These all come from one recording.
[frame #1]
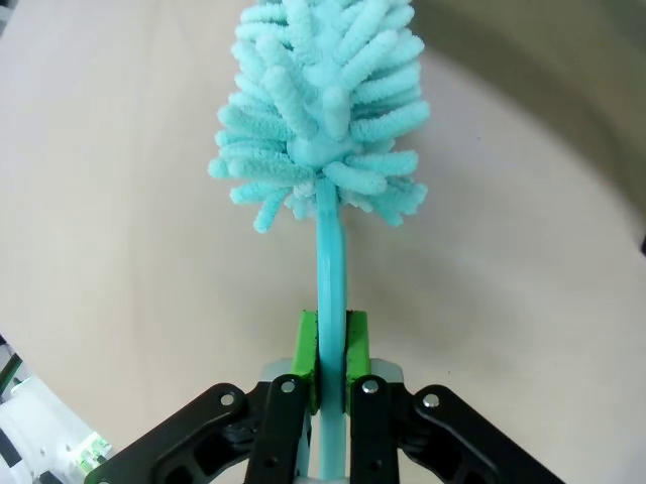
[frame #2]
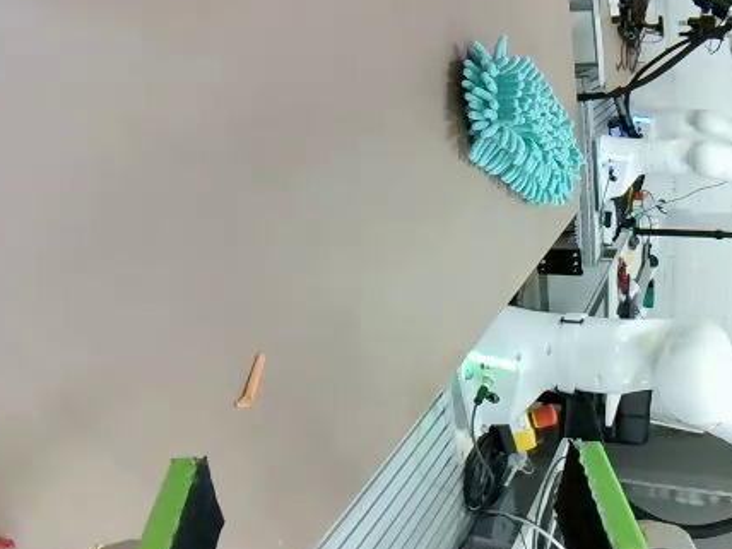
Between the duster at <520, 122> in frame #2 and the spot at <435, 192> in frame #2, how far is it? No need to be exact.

14 centimetres

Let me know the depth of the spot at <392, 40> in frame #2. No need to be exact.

42 centimetres

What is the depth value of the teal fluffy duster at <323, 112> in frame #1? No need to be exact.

10 centimetres

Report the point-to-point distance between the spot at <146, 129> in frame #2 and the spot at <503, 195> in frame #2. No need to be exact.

45 centimetres

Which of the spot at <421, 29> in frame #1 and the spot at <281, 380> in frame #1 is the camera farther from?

the spot at <421, 29> in frame #1

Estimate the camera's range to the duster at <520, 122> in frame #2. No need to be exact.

57 centimetres

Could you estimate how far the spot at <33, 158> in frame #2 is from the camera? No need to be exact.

20 centimetres

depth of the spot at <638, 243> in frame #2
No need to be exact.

234 centimetres

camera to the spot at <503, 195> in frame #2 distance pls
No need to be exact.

63 centimetres

